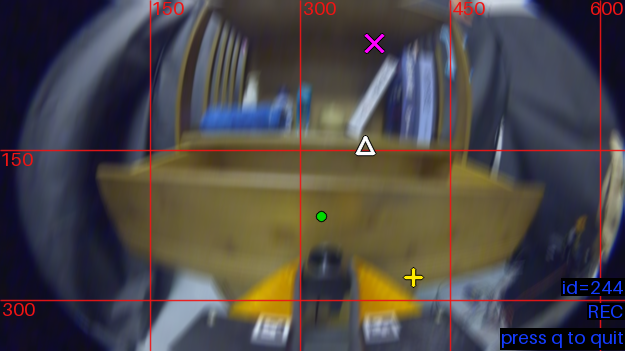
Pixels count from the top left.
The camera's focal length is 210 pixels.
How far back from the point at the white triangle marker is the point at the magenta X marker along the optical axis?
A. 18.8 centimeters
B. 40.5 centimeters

A.

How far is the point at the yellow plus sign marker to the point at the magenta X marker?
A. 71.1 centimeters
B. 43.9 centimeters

A.

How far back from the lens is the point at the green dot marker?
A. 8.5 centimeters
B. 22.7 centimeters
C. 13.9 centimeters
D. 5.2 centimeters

C.

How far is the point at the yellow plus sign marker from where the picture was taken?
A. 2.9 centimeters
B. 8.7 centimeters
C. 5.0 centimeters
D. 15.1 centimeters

D.

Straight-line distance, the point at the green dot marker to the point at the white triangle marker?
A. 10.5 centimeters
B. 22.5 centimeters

B.

